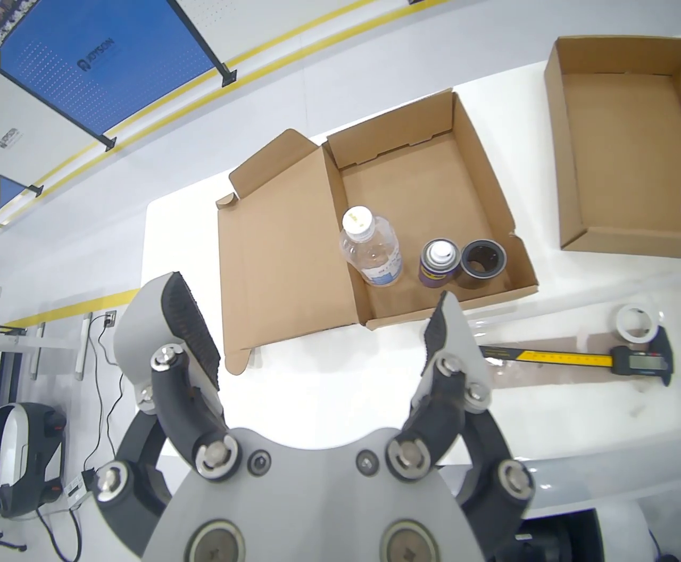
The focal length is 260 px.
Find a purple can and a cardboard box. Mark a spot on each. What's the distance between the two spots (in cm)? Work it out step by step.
Purple can: at (440, 256), depth: about 28.5 cm
Cardboard box: at (417, 164), depth: about 43.2 cm
Gap across the image: about 17.7 cm
Depth gap = 43.2 - 28.5 = 14.7 cm
Straight-line distance = sqrt(gap across the image^2 + depth gap^2) = sqrt(17.7^2 + 14.7^2) = 23.0 cm
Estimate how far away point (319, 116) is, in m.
1.566
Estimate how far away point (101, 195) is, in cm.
224.0
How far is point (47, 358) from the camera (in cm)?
195.1
